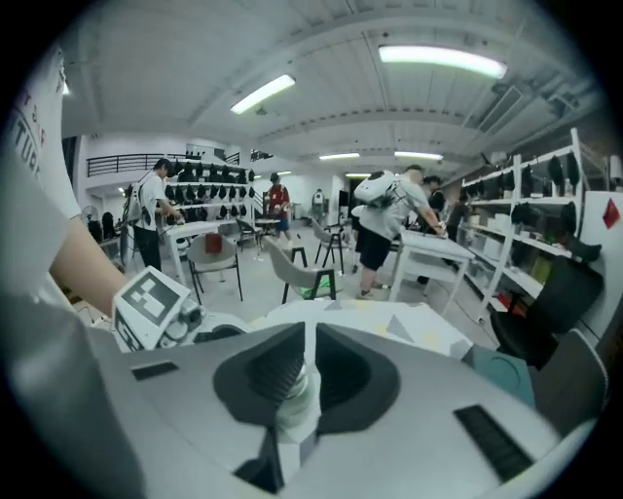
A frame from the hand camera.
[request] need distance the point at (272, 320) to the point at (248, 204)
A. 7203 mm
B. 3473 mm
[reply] B
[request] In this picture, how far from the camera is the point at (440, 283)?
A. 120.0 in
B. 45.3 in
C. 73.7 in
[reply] C
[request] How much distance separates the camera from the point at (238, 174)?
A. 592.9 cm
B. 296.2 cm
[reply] B
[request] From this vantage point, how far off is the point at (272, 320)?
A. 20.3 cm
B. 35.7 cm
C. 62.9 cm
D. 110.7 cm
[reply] B
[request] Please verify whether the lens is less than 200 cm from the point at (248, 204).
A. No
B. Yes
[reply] A
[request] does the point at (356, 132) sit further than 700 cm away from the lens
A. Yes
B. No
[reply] B
